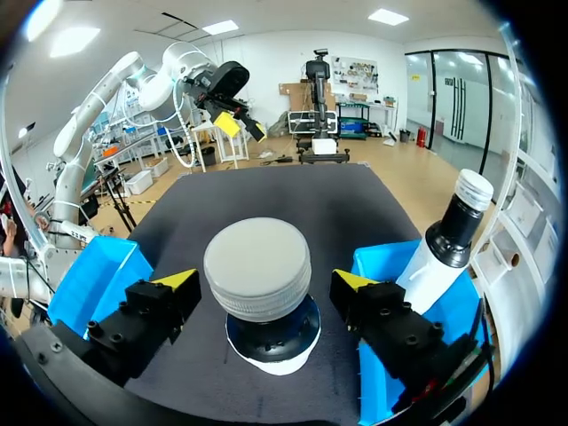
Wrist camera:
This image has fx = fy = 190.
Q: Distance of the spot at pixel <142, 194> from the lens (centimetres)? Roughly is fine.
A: About 227 cm.
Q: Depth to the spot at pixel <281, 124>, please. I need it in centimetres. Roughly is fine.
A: About 375 cm.
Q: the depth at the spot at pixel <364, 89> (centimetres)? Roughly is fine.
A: About 331 cm.
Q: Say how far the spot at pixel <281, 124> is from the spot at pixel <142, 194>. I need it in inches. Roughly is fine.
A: About 119 in.
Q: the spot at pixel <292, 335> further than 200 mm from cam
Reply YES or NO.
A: NO.
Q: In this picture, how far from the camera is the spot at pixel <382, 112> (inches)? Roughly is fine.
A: About 138 in.
